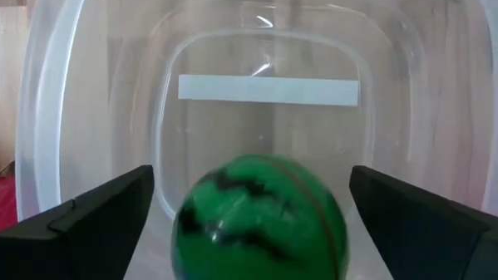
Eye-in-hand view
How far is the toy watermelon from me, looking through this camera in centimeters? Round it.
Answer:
9
